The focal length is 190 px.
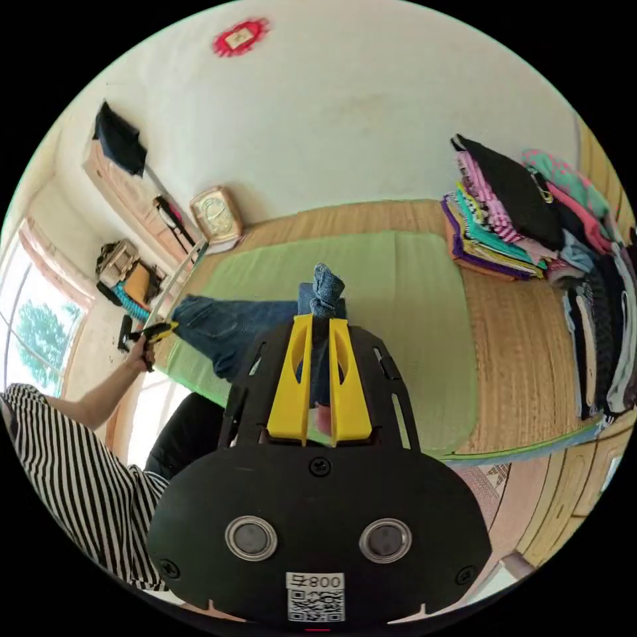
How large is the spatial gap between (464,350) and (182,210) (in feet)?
5.93

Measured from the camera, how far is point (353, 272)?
2.087ft

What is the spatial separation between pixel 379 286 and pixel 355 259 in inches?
6.38

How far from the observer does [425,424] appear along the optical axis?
1.144 ft

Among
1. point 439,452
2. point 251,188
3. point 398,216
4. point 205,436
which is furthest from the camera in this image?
point 251,188

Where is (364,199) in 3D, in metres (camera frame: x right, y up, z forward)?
(0.227, 0.641, 0.819)

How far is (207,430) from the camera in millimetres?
531

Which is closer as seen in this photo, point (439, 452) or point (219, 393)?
point (439, 452)

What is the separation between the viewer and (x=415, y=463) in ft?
0.14

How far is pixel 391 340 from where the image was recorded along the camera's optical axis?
0.48m

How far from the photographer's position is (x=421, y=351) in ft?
1.44

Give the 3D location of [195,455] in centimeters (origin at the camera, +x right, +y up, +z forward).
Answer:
(-42.3, -44.3, 45.1)

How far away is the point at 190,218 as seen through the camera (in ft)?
3.52

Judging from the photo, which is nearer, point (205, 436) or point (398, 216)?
point (205, 436)

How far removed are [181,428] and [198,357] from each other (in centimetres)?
29.4

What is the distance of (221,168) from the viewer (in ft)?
2.45

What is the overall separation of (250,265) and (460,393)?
3.199ft

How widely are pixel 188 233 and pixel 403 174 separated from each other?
1.55 m

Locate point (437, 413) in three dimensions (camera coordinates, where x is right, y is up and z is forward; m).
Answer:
(0.270, -0.206, 0.351)

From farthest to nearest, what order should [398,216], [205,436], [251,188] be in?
[251,188] > [398,216] > [205,436]

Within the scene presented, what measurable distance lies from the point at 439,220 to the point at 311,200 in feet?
2.15

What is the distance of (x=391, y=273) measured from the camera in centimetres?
58.1

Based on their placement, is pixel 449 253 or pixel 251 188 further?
pixel 251 188
